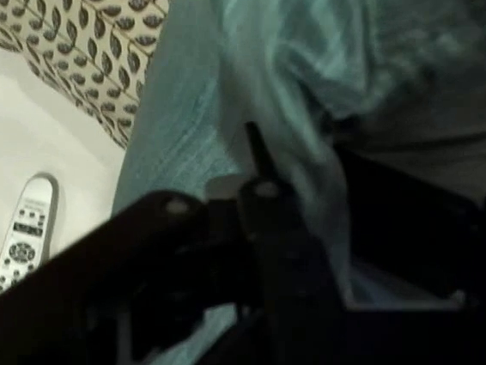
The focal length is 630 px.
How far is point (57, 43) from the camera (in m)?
0.586
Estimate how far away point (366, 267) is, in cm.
12.5
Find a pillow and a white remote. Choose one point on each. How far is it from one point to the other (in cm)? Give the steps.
Pillow: pixel (67, 3), depth ≈ 57.0 cm
White remote: pixel (25, 249), depth ≈ 72.8 cm
Difference across the image ≈ 27.1 cm
Depth difference = 72.8 - 57.0 = 15.8 cm
Total distance = √(difference across the image² + depth difference²) = √(27.1² + 15.8²) = 31.4 cm
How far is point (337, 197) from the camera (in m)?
0.130
